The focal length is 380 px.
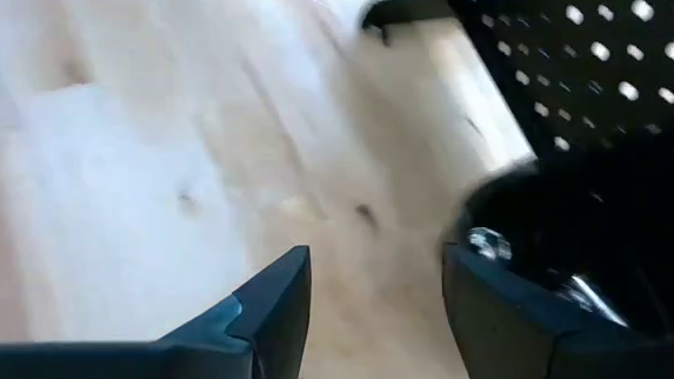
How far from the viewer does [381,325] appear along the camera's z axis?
202 mm

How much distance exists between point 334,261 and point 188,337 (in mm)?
155

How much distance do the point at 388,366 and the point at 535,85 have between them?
0.19 m

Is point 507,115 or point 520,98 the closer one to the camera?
point 520,98

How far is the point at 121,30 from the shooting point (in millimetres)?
248

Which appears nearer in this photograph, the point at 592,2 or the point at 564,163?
the point at 564,163

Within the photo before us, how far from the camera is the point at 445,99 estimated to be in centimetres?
27.4

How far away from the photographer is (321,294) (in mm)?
203

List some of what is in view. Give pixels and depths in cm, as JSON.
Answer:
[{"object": "peg board", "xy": [595, 53], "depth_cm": 19.6}]

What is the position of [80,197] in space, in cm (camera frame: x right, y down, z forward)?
(-13.5, 0.4, 20.1)

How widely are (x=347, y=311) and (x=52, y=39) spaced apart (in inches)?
9.51

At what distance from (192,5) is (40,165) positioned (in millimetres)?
143

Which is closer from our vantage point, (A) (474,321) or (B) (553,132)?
(A) (474,321)

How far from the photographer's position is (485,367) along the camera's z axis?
7.9cm

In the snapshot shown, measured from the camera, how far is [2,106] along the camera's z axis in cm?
21.3

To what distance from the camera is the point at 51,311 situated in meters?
0.18

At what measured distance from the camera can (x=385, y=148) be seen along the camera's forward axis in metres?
0.25

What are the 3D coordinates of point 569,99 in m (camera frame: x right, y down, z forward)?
(0.135, -0.052, 0.218)
